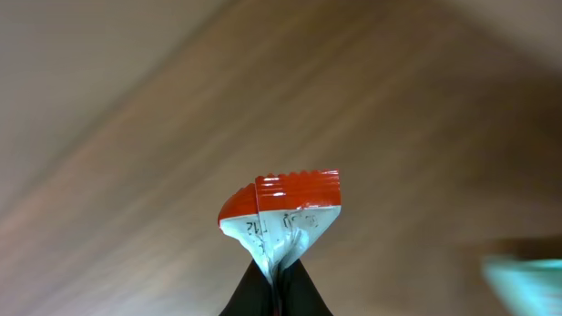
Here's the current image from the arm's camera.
> Find the depth of the spot at pixel <66, 172>.
[a] 58.2 cm [b] 32.1 cm
b
> How much distance separates the camera from the spot at pixel <4, 264>?
[a] 30.9 cm [b] 49.9 cm
a
> Depth reading at the spot at pixel <338, 261>?
[a] 45.4 cm [b] 88.4 cm [c] 23.3 cm
c
> camera to the spot at pixel <152, 61> distance pls
[a] 14.4 cm [b] 32.0 cm [c] 21.5 cm
b
> quick q: the spot at pixel <414, 150> under 36 cm from the cam?
[a] No [b] Yes
b
> Depth to the spot at pixel <35, 63>, please.
[a] 25.7 cm [b] 6.5 cm [c] 16.3 cm [d] 10.3 cm
a
> I'm checking: the spot at pixel <331, 59> further than 50 cm from the camera?
[a] Yes [b] No
b
